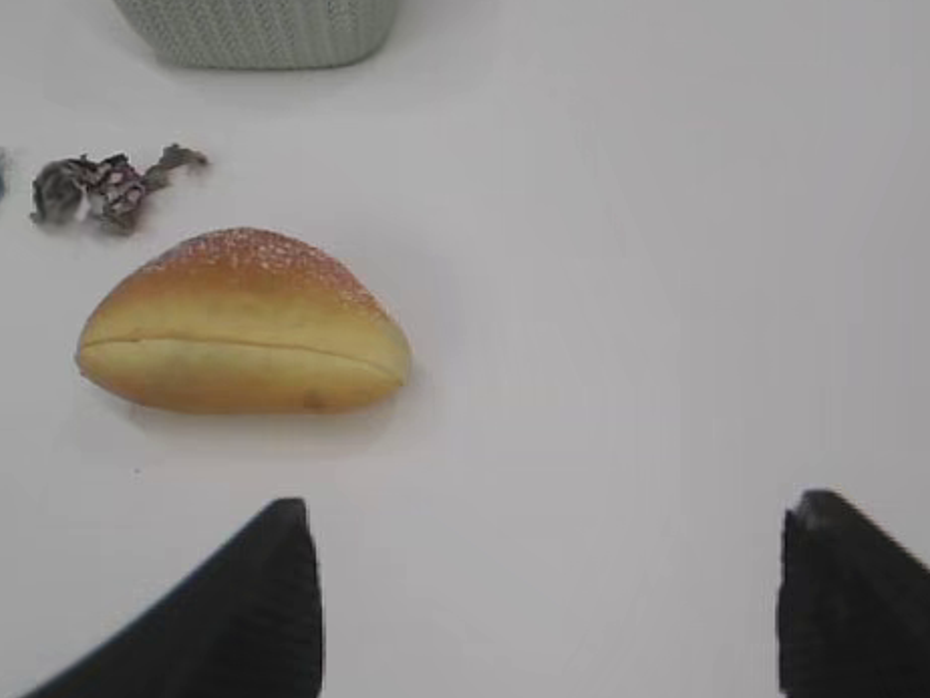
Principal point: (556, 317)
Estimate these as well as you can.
Prompt: Along the camera axes (x right, y down, z forward), how far is the bread from the camera in each direction? Give signed values in mm.
Response: (-107, 2, 342)

